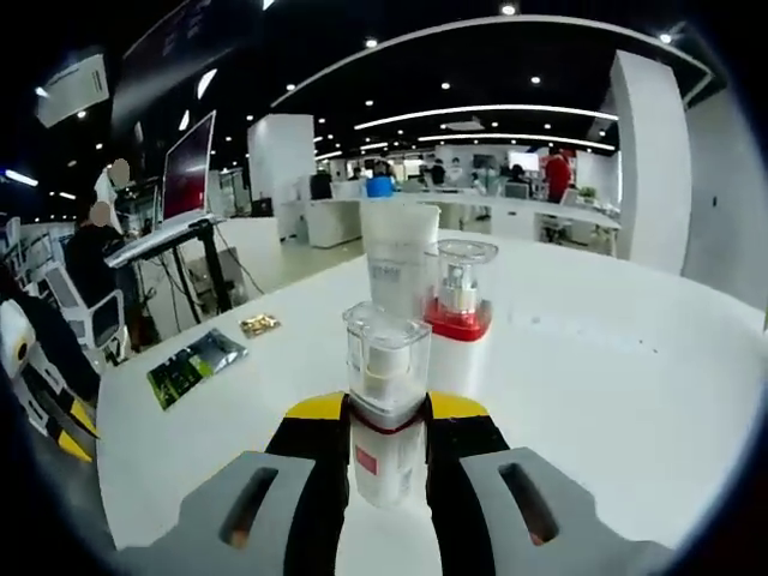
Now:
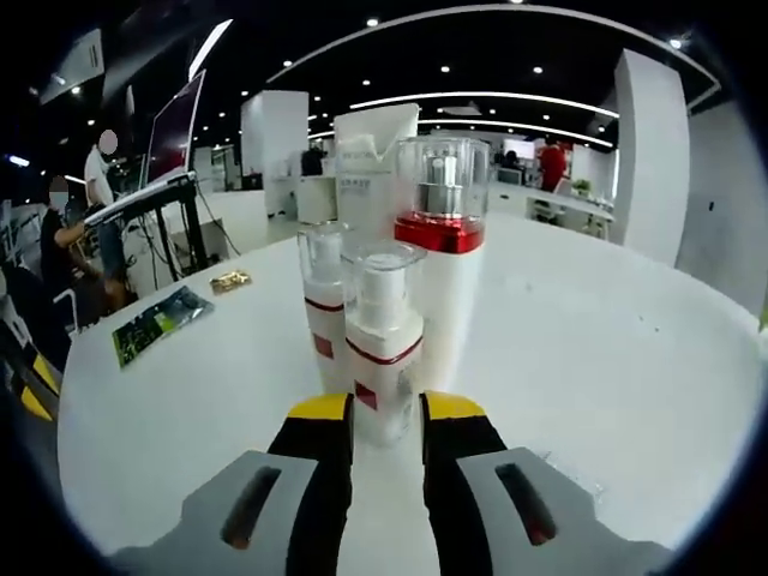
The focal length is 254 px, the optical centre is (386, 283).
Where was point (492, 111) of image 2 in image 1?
[494, 123]
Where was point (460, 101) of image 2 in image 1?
[462, 116]
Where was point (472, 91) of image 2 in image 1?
[473, 106]
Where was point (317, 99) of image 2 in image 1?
[321, 121]
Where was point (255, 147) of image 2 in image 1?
[263, 170]
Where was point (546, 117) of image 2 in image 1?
[547, 125]
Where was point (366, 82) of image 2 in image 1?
[369, 102]
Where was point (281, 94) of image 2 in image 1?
[286, 117]
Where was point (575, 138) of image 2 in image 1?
[577, 145]
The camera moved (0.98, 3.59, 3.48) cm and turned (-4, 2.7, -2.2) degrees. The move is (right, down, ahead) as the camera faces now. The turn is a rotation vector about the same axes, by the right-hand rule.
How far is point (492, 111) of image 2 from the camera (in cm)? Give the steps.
Same point in image 1: (494, 123)
Lens distortion: too large to triangulate
Depth ≈ 431.8 cm
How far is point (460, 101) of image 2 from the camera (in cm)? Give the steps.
Same point in image 1: (462, 116)
Lens distortion: too large to triangulate
Depth ≈ 421.9 cm
